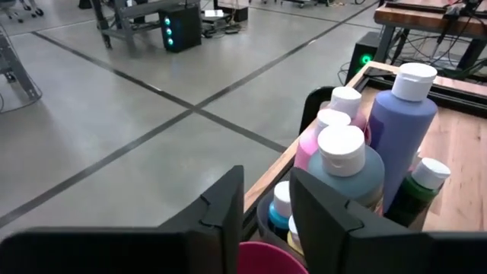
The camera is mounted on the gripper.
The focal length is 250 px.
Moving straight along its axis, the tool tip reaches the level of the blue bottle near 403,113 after 10cm.
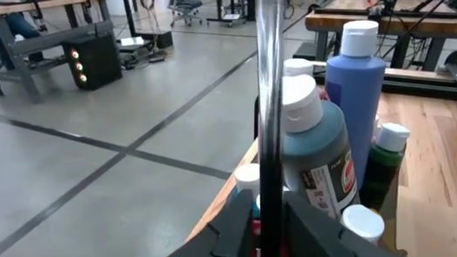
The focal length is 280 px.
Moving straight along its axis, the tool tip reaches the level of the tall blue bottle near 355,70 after 14cm.
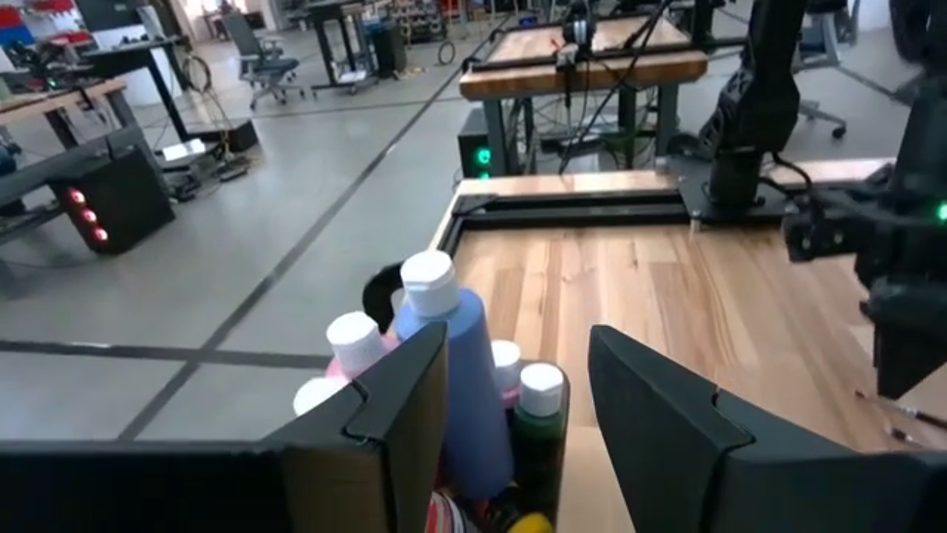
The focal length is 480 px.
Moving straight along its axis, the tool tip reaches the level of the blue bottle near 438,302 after 13cm.
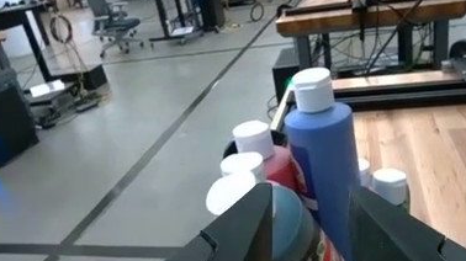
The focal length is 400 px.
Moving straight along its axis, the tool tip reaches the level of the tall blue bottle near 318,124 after 17cm.
